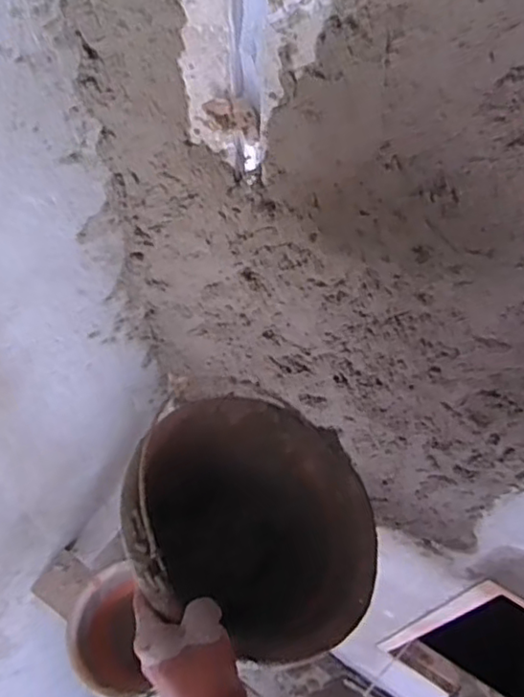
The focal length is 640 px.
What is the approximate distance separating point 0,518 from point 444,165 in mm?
1025

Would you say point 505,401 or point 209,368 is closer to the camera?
point 505,401

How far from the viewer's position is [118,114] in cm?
80.8

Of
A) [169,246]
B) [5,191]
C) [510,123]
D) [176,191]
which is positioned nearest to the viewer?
[510,123]

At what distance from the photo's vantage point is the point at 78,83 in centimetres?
78.7

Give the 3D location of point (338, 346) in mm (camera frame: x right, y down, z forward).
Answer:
(114, -4, 964)

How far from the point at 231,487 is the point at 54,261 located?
1.498 ft

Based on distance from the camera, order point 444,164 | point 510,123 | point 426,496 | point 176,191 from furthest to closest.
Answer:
point 426,496
point 176,191
point 444,164
point 510,123

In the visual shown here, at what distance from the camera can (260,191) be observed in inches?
31.45

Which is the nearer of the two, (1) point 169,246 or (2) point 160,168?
(2) point 160,168

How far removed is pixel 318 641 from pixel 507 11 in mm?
534

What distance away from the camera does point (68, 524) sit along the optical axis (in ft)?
4.87

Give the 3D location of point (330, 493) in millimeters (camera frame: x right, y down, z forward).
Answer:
(73, 156, 694)

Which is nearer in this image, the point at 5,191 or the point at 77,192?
the point at 5,191

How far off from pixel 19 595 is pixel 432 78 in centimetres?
139.0

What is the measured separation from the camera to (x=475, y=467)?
3.339 feet

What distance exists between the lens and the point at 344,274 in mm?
825

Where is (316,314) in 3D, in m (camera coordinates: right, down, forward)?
(0.077, -0.048, 0.916)

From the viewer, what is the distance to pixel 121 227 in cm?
103.7

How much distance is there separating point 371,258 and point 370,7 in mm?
297

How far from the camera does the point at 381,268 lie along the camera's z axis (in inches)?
30.45

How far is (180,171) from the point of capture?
2.777ft

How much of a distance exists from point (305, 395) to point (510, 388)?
0.43m
